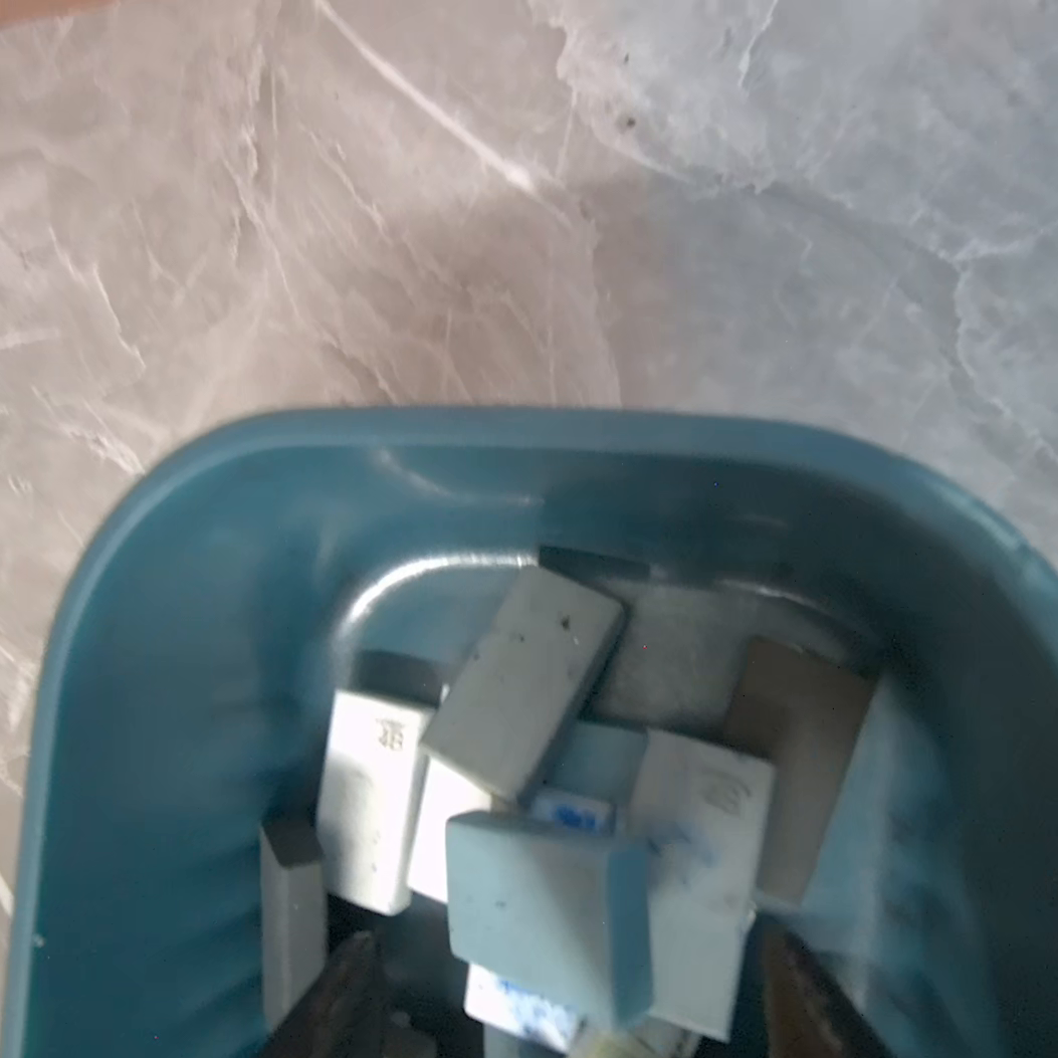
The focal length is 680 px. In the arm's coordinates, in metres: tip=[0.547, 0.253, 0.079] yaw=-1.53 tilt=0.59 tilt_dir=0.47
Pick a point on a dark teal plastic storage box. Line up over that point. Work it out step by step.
Dark teal plastic storage box: pixel (316, 538)
Where the gripper would land: (607, 922)
Error right in the image ≈ -0.064 m
Error up in the image ≈ 0.064 m
Image right, in the arm's axes = (cos(yaw), sin(yaw)) = (cos(-1.53), sin(-1.53)) = (0.041, -0.999)
Image up, in the arm's axes = (-sin(yaw), cos(yaw)) = (0.999, 0.041)
Move = error right * image right + error up * image up = -0.064 * (0.041, -0.999) + 0.064 * (0.999, 0.041) = (0.061, 0.067) m
Goal = tip + move = (0.547, 0.253) + (0.061, 0.067) = (0.608, 0.320) m
Distance to move = sqrt(0.061^2 + 0.067^2) = 0.091 m
Lined up before moving (within 0.02 m)? 0.091 >= 0.02, so no
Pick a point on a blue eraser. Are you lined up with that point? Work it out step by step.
Blue eraser: pixel (545, 885)
Where the gripper would land: (607, 922)
Error right in the image ≈ -0.012 m
Error up in the image ≈ 0.003 m
Image right, in the arm's axes = (cos(yaw), sin(yaw)) = (cos(-1.53), sin(-1.53)) = (0.041, -0.999)
Image up, in the arm's axes = (-sin(yaw), cos(yaw)) = (0.999, 0.041)
Move = error right * image right + error up * image up = -0.012 * (0.041, -0.999) + 0.003 * (0.999, 0.041) = (0.003, 0.012) m
Goal = tip + move = (0.547, 0.253) + (0.003, 0.012) = (0.550, 0.265) m
Distance to move = sqrt(0.003^2 + 0.012^2) = 0.012 m
Lined up (within 0.02 m)? 0.012 < 0.02, so yes
